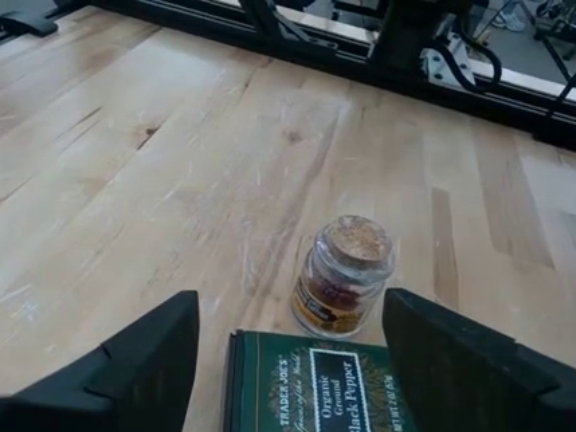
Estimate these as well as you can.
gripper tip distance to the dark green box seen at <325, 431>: 75 millimetres
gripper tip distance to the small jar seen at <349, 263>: 94 millimetres
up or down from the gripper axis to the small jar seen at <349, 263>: down
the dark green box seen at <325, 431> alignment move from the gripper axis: 17 millimetres to the right, 67 millimetres down
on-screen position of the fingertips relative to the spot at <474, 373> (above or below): above
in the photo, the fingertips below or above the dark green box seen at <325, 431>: above
